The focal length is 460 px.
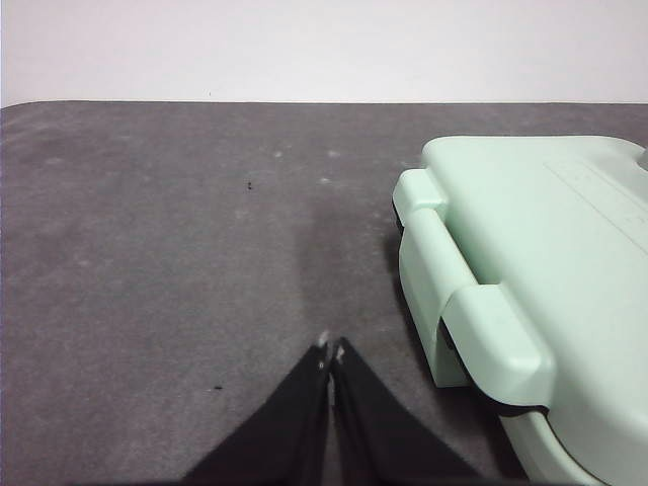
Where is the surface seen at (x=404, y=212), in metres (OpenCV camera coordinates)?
(0.046, -0.020, 0.290)

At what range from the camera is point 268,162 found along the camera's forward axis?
1.661 feet

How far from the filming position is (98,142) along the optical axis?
0.53 meters

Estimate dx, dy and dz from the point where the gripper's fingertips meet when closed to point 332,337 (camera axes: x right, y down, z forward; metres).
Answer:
(0.000, 0.029, 0.161)

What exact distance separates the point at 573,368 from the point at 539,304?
31mm

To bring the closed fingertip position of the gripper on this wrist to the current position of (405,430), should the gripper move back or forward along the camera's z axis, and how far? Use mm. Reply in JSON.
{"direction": "back", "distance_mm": 47}

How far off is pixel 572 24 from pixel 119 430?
2.517 feet

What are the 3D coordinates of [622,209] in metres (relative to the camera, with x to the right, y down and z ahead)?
(0.157, -0.019, 0.250)

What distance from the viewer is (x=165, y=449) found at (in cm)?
22.2

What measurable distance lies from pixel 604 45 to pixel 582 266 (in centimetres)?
66.1

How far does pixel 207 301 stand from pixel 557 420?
22.0cm

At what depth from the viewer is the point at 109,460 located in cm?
21.7

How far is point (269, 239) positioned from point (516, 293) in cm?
22.2

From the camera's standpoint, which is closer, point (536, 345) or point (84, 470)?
point (536, 345)

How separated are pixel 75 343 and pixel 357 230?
224 mm

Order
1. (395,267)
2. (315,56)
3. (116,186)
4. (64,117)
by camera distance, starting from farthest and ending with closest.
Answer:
1. (315,56)
2. (64,117)
3. (116,186)
4. (395,267)

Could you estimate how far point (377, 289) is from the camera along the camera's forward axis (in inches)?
12.96

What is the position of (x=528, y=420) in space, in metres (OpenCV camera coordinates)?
(0.077, 0.070, 0.182)

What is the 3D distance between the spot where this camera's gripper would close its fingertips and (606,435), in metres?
0.10

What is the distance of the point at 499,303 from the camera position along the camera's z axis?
197 millimetres

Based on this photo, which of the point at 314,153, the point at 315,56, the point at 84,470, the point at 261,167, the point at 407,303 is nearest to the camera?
the point at 84,470

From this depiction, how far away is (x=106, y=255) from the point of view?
35.0 centimetres

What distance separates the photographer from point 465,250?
0.810 feet

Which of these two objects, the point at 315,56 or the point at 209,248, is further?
the point at 315,56

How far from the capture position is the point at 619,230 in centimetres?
23.2

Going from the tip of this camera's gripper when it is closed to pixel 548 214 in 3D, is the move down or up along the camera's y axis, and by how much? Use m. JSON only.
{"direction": "up", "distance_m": 0.045}

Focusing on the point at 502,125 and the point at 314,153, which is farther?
the point at 502,125
